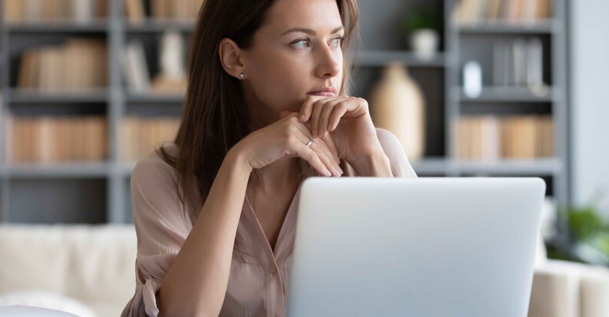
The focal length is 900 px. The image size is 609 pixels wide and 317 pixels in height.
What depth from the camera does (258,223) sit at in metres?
1.55

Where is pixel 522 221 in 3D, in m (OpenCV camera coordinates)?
(0.24, 0.07, 1.01)

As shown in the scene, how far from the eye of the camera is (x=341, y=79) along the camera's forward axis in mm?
1736

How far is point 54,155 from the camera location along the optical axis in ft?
15.6

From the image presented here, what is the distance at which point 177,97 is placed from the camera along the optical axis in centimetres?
478

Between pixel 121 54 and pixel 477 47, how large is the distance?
1.96m

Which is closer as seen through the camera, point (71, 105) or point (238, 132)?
point (238, 132)

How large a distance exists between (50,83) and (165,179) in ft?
11.0

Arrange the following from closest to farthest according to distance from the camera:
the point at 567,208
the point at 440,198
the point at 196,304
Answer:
the point at 440,198, the point at 196,304, the point at 567,208

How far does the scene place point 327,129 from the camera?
1393mm

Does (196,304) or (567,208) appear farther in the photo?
(567,208)

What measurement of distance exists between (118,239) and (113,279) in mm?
192

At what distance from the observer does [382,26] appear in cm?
504

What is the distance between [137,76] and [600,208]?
2.56 metres

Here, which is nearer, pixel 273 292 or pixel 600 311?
pixel 273 292

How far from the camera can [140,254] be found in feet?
5.06

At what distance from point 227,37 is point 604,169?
3608 millimetres

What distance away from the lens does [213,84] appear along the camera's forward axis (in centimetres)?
170

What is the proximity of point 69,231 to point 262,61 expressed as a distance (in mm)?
2458

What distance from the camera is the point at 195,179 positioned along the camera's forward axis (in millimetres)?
1631

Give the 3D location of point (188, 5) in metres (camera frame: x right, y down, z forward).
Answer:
(-0.62, -0.81, 4.78)

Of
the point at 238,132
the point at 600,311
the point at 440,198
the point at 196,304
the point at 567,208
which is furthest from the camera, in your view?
the point at 567,208

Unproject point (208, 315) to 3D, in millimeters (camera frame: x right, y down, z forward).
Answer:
(-147, 241, 1388)
